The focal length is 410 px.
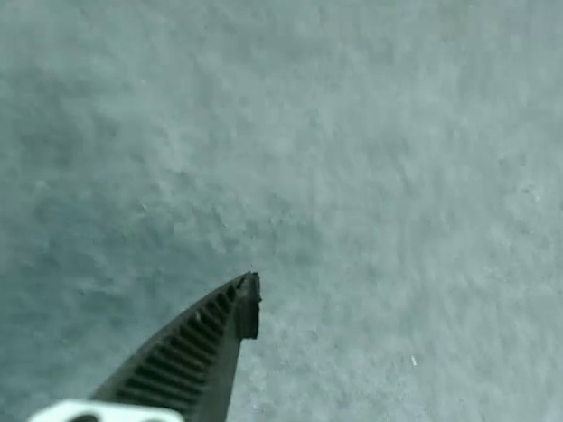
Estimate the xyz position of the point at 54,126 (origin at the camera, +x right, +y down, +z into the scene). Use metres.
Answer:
(-0.114, -0.042, 0.209)

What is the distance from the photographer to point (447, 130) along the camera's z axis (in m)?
0.24

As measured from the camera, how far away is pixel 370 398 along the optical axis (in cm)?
19.1

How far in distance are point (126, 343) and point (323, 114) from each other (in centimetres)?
15.4

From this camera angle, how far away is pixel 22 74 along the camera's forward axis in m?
0.21

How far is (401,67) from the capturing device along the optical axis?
9.71 inches

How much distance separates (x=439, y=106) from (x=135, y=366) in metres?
0.22

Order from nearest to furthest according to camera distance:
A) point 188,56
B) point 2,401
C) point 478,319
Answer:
point 2,401 → point 478,319 → point 188,56

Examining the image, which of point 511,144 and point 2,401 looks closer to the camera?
point 2,401

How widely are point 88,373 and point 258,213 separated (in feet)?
0.34

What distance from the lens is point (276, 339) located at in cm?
19.3

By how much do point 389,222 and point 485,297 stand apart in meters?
0.06

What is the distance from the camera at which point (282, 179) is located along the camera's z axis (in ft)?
0.71

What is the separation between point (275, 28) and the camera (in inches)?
9.55

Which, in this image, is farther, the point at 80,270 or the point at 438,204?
the point at 438,204

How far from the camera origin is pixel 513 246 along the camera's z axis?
222 mm

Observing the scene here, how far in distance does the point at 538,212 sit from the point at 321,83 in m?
0.14

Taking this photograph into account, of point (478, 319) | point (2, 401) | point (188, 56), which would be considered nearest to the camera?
point (2, 401)

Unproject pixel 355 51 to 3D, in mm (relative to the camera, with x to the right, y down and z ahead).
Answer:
(45, -96, 245)

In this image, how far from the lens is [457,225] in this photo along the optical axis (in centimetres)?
22.1

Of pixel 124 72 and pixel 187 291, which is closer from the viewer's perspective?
pixel 187 291

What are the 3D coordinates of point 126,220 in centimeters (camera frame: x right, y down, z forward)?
(-7.5, 0.5, 20.1)

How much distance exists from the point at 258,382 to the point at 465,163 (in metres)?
0.16
